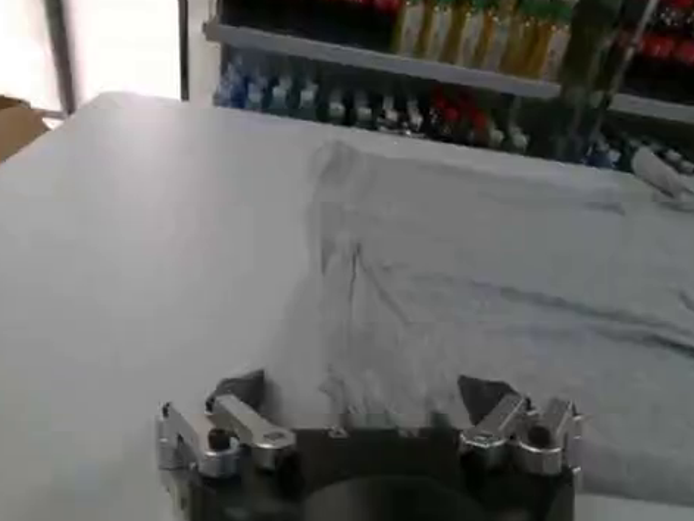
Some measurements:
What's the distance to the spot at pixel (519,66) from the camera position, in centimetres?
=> approximately 122.6 centimetres
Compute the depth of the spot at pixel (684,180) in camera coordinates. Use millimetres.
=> approximately 564 millimetres
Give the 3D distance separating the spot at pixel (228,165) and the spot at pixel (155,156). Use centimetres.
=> approximately 6.1 centimetres
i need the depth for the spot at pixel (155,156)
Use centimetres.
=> approximately 40.1 centimetres
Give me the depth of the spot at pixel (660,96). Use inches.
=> approximately 49.4 inches
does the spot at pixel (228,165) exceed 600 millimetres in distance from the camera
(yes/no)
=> no
